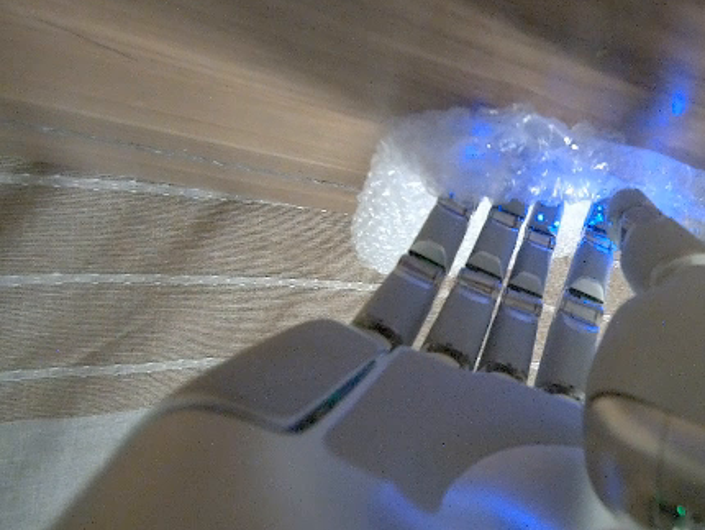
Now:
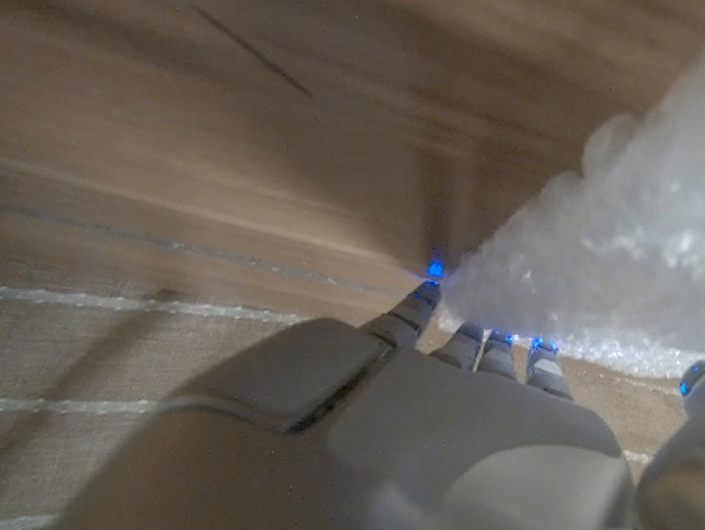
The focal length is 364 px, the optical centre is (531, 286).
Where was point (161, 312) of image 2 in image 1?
[43, 186]
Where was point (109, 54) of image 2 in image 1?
out of view
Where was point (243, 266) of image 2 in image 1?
[124, 148]
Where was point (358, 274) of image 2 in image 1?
[237, 160]
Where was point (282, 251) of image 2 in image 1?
[159, 140]
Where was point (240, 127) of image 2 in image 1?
[91, 71]
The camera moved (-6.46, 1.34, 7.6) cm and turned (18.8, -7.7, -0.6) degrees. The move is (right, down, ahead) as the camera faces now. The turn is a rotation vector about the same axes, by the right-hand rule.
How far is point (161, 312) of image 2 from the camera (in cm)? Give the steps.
In image 1: (43, 186)
Lens distortion: small, but non-square pixels can throw off triangulation
Depth by eye ~ 43.3 cm
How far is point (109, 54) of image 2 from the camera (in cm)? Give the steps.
In image 1: out of view, so can't triangulate
Depth by eye ~ 7.5 cm
